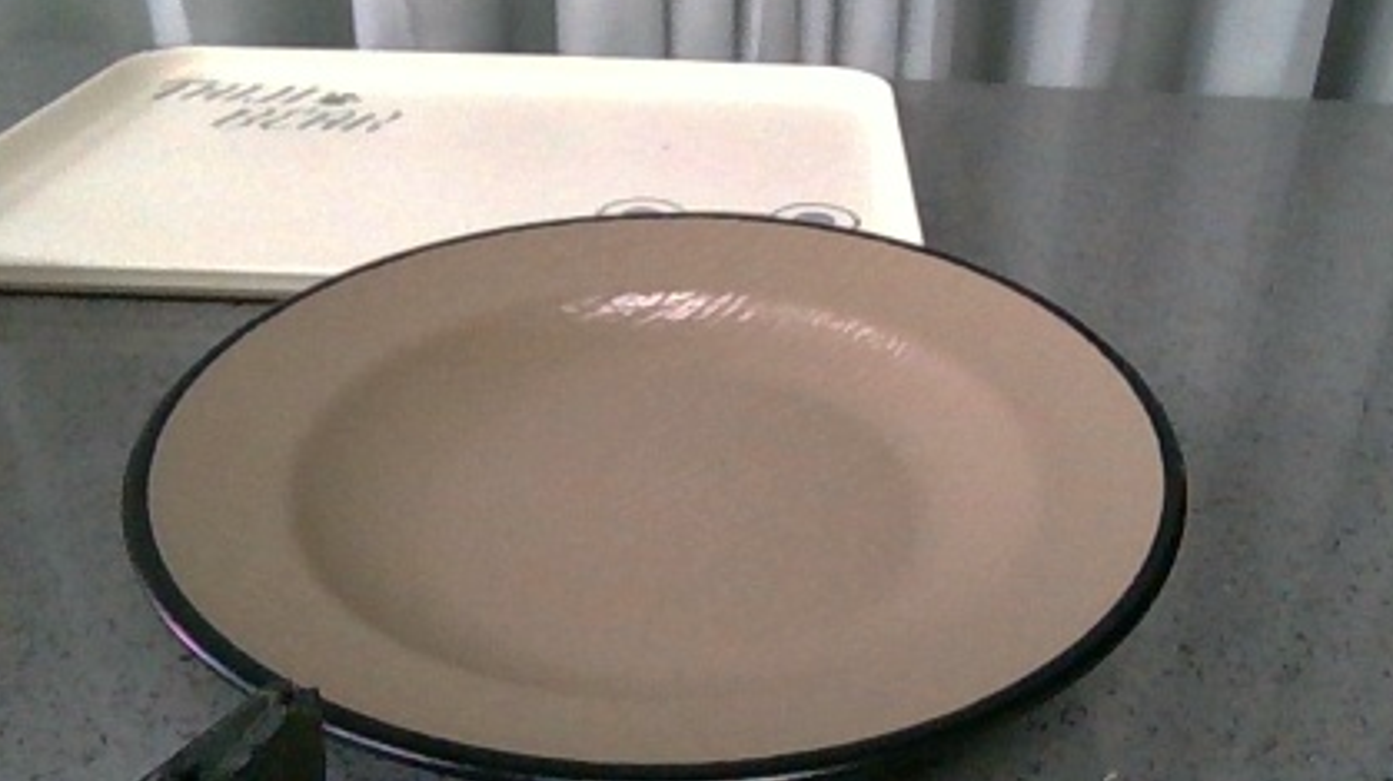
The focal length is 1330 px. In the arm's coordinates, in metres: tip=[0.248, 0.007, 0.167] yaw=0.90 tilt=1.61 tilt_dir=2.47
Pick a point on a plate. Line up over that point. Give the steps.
Plate: at (596, 503)
Where the gripper would land: below the image
Error right in the image ≈ -0.043 m
Error up in the image ≈ 0.199 m
Image right, in the arm's axes = (cos(yaw), sin(yaw)) = (cos(0.90), sin(0.90)) = (0.622, 0.783)
Image up, in the arm's axes = (-sin(yaw), cos(yaw)) = (-0.783, 0.622)
Move = error right × image right + error up × image up = -0.043 × (0.622, 0.783) + 0.199 × (-0.783, 0.622) = (-0.183, 0.090) m
Goal = tip + move = (0.248, 0.007) + (-0.183, 0.090) = (0.065, 0.097) m
Length of the move = √((-0.183)² + 0.090²) = 0.204 m
Lined up before the move (within 0.02 m)? 0.204 ≥ 0.02, so no
